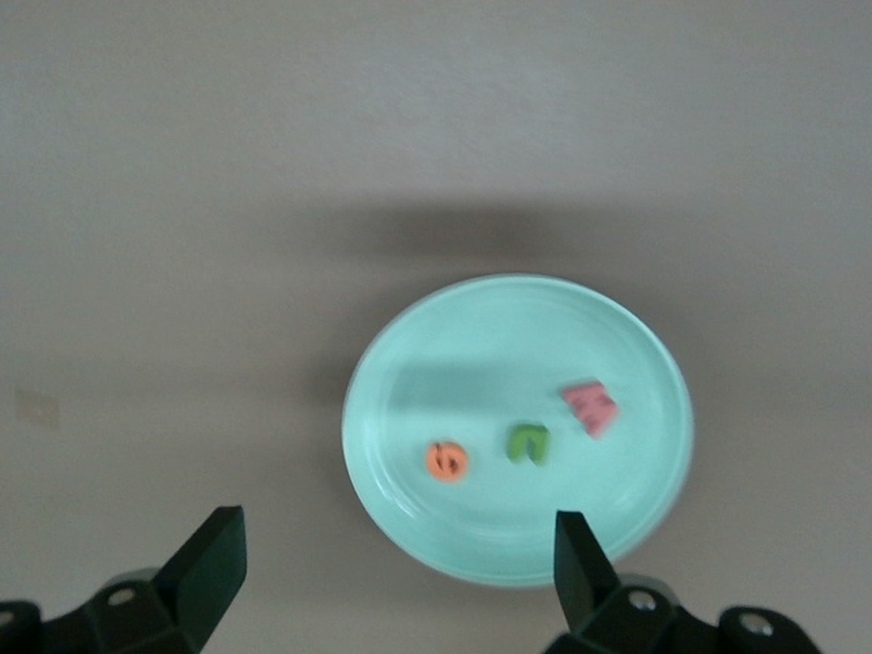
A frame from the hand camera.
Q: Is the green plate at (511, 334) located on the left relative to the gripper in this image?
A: No
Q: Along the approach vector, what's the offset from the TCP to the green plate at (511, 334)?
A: Approx. 0.147 metres
